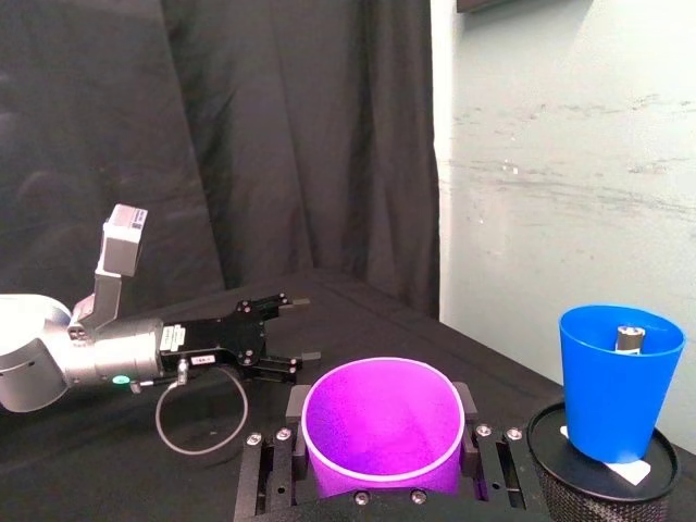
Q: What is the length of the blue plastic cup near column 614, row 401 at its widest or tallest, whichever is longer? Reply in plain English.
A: close to 0.094 metres
